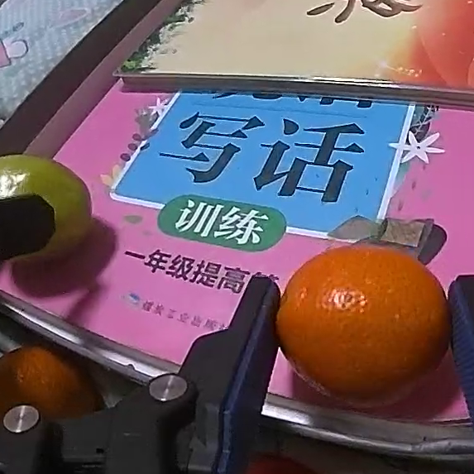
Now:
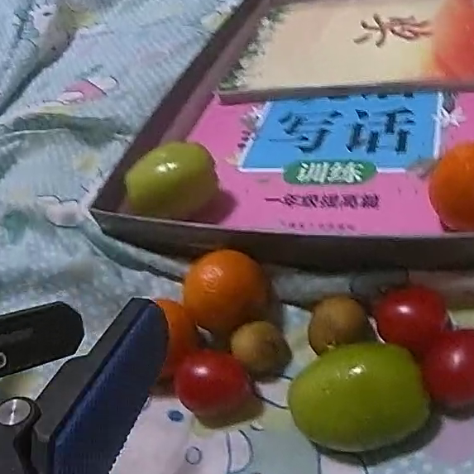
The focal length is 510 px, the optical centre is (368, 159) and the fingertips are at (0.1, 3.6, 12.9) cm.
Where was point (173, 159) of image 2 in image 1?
[18, 172]
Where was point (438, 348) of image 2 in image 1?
out of view
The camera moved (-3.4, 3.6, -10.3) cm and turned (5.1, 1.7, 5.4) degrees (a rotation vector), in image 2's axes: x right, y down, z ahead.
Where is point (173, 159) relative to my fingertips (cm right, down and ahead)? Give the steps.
In image 1: (18, 172)
Lens distortion: too large to triangulate
Depth ≈ 24.5 cm
Right of the camera ≈ -9.9 cm
Down from the camera ≈ 0.0 cm
From the fingertips = (right, down, depth) - fingertips = (-9.9, 0.0, 24.5) - (0.1, 3.6, 12.9) = (-10.0, -3.6, 11.6) cm
Between the fingers? no
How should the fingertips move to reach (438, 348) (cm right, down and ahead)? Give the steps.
In image 1: out of view, so can't triangulate
Depth ≈ 18.0 cm
Right of the camera ≈ 2.6 cm
Down from the camera ≈ 7.1 cm
From the fingertips = (right, down, depth) - fingertips = (2.6, 7.1, 18.0) - (0.1, 3.6, 12.9) = (2.5, 3.5, 5.1) cm
Between the fingers? no
